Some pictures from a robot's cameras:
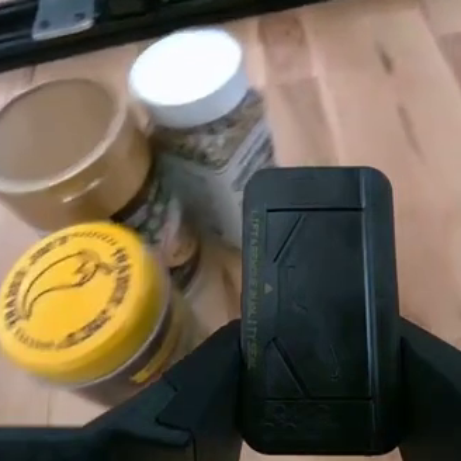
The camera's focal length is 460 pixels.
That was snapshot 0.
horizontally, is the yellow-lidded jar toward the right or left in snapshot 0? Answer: Left.
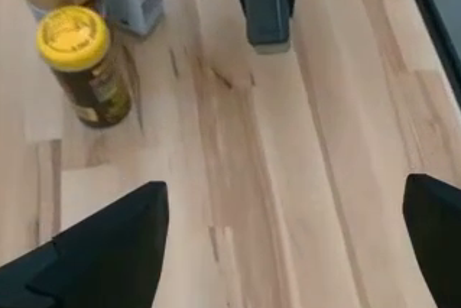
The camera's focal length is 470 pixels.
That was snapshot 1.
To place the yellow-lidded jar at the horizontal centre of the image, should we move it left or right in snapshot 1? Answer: Right.
